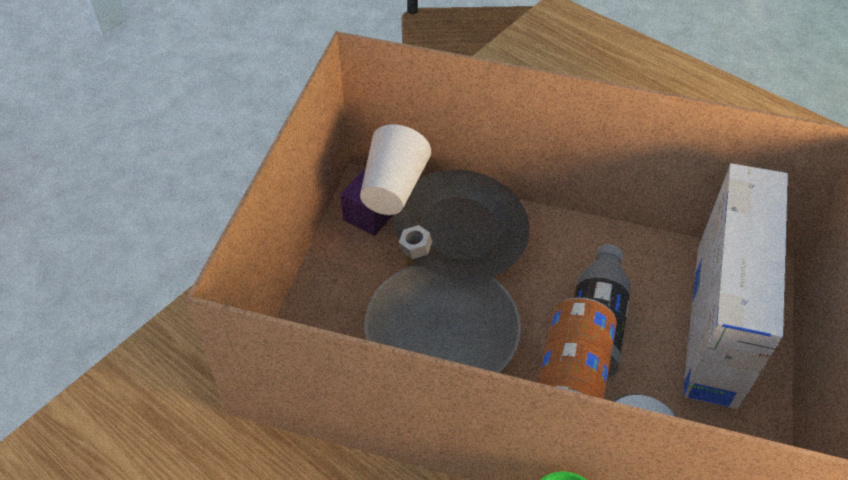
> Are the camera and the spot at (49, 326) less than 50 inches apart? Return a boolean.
False
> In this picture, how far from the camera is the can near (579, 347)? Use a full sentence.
The z-distance from the camera to the can near (579, 347) is 32.4 inches.
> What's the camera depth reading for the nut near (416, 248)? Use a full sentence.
In this image, the depth of the nut near (416, 248) is roughly 37.4 inches.
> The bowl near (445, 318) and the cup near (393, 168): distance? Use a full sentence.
Going straight from the bowl near (445, 318) to the cup near (393, 168) covers 7.3 inches.
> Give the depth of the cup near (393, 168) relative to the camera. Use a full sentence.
The z-distance from the camera to the cup near (393, 168) is 38.3 inches.
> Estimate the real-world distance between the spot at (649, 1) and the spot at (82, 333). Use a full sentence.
The spot at (649, 1) and the spot at (82, 333) sit about 85.0 inches from each other.
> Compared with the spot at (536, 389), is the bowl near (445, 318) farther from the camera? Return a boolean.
True
